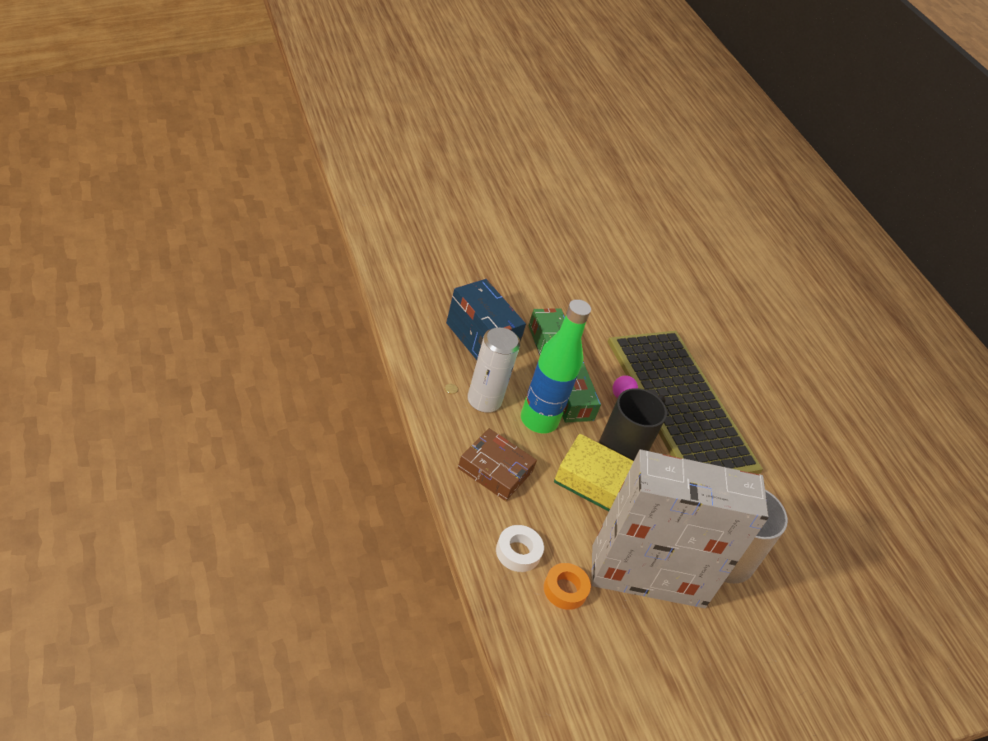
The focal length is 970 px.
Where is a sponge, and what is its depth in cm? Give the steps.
Position in the image: (593, 472)
Edge pixels: (580, 496), (605, 447)
Apparent size = sqrt((605 - 580)^2 + (496 - 447)^2) = 55 px
Actual size ≈ 8.1 cm
Distance = focal length * actual size / apparent size = 970 * 8.1 / 55 = 142.9 cm
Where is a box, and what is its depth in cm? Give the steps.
Position in the image: (480, 314)
Edge pixels: (458, 338), (505, 300)
Apparent size = sqrt((505 - 458)^2 + (338 - 300)^2) = 60 px
Actual size ≈ 9.7 cm
Distance = focal length * actual size / apparent size = 970 * 9.7 / 60 = 156.8 cm
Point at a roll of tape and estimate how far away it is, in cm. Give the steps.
Position in the image: (515, 558)
Edge pixels: (512, 570), (527, 527)
Apparent size = sqrt((527 - 512)^2 + (570 - 527)^2) = 46 px
Actual size ≈ 6.3 cm
Distance = focal length * actual size / apparent size = 970 * 6.3 / 46 = 132.8 cm
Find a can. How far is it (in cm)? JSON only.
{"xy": [493, 369], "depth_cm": 138.7}
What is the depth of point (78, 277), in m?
2.660
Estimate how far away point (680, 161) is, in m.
2.064
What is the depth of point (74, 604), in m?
2.020
